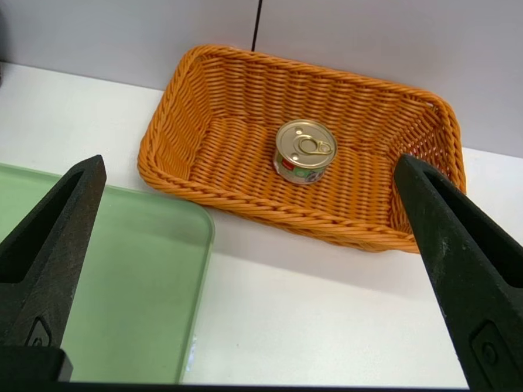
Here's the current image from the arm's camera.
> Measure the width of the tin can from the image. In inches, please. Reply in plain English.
The tin can has a width of 2.6 inches.
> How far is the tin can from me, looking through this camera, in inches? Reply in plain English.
Judging by eye, the tin can is 16.1 inches from the camera.
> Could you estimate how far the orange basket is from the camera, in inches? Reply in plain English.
The orange basket lies at roughly 17.7 inches from the camera.
